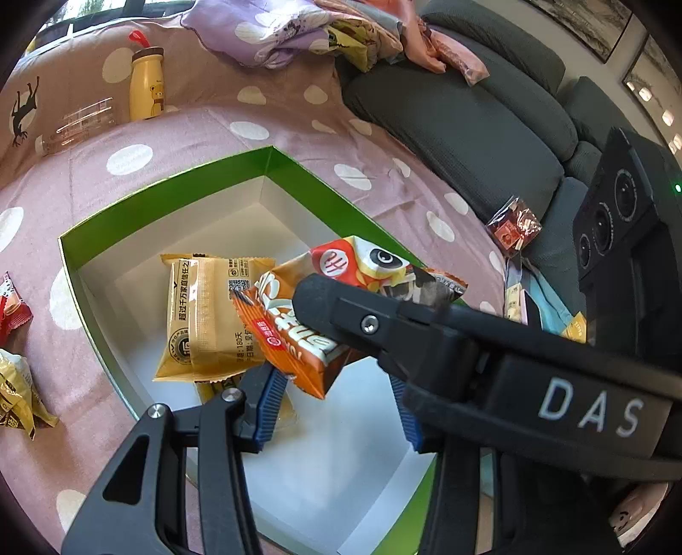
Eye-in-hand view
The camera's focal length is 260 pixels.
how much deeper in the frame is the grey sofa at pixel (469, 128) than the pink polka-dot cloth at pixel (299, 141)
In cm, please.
Roughly 15.0cm.

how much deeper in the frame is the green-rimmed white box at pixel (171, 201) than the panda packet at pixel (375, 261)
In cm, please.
Roughly 5.7cm.

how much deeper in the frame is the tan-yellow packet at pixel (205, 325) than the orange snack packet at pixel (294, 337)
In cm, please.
Roughly 4.4cm.

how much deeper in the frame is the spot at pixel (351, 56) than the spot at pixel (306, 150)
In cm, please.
Roughly 14.9cm.

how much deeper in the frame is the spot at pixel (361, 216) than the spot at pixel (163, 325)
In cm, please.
Roughly 4.7cm.

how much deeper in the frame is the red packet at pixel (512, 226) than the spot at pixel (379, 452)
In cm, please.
Roughly 33.6cm.

